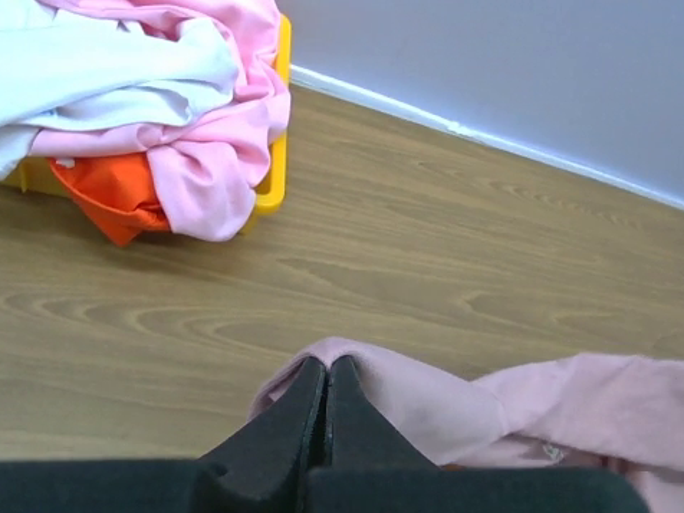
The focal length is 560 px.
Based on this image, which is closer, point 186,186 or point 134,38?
point 186,186

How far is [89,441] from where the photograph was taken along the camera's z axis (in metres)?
0.357

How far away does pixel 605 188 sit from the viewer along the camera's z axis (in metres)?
0.750

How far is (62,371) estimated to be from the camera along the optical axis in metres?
0.375

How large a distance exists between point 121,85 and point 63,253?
5.16 inches

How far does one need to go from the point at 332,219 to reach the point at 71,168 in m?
0.233

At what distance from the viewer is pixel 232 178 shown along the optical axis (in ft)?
1.329

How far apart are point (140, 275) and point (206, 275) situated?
1.99 inches

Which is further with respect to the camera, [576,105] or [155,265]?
[576,105]

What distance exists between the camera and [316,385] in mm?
116

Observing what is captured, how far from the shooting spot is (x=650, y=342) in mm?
614

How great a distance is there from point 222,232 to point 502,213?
355mm

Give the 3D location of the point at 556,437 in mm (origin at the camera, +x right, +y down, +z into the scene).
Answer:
(172, 145, 436)

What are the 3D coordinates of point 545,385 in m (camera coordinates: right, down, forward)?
(0.168, 0.107, 0.455)

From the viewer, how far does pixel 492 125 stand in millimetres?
714

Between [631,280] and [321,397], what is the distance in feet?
2.148

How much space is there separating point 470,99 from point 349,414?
2.109 ft

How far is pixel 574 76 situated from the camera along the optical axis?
2.155 feet

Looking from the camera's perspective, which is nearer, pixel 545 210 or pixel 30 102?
pixel 30 102

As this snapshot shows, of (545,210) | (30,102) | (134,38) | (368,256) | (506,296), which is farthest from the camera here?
(545,210)

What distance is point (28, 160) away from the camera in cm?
39.6

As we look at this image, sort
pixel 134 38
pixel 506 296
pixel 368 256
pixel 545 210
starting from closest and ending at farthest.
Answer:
pixel 134 38 < pixel 368 256 < pixel 506 296 < pixel 545 210

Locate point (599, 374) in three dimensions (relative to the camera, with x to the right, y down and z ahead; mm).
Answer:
(226, 103, 481)
